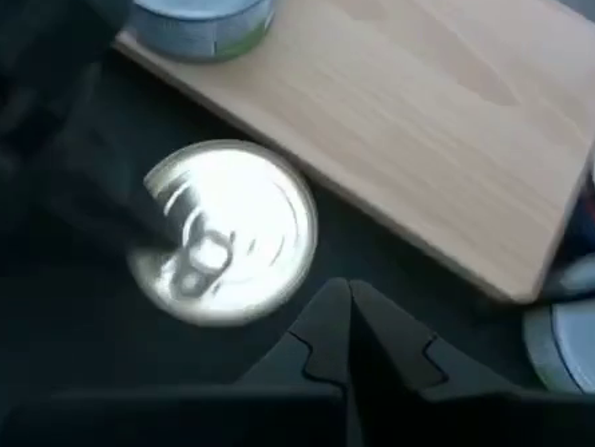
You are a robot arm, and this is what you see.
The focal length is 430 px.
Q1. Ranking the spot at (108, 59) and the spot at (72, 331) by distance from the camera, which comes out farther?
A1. That would be the spot at (108, 59).

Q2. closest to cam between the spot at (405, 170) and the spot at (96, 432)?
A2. The spot at (96, 432) is the nearer one.

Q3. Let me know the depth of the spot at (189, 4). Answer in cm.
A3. About 19.4 cm.

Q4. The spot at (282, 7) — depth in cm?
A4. Around 23.8 cm.

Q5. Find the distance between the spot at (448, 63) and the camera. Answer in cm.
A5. Roughly 24.0 cm.

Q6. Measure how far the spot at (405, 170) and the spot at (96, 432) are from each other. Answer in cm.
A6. I'd say 20.0 cm.

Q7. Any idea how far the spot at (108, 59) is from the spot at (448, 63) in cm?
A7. 20.3 cm

